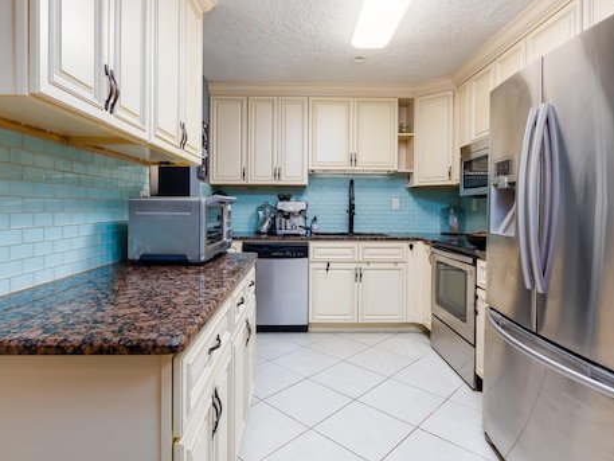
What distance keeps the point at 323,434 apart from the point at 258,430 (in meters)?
0.32

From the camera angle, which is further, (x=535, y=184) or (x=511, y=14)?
(x=511, y=14)

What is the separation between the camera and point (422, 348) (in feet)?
9.36

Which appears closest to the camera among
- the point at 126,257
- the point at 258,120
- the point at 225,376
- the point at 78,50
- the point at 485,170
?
the point at 78,50

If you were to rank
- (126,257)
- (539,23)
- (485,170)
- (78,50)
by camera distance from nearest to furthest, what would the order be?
(78,50), (126,257), (539,23), (485,170)

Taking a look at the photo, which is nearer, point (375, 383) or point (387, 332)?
point (375, 383)

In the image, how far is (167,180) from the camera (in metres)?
2.19

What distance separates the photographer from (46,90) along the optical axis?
2.20 ft

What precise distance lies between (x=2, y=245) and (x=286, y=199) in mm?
2620

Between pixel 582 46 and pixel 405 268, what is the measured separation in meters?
2.24

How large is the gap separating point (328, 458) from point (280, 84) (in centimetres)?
294

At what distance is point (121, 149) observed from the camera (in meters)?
1.48

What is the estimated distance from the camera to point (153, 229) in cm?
148

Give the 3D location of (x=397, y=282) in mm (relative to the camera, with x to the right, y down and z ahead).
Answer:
(808, 468, 3135)

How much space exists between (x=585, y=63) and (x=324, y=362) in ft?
7.29

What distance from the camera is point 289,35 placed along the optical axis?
2.26 m

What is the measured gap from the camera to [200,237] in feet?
4.87

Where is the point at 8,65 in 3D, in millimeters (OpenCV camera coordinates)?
(-621, -344, 641)

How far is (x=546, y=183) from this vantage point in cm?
121

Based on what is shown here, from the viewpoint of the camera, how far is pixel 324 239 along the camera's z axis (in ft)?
10.0

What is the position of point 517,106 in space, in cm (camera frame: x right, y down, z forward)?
(87, -52, 141)

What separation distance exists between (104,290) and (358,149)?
2703 millimetres

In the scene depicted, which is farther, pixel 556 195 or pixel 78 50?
pixel 556 195
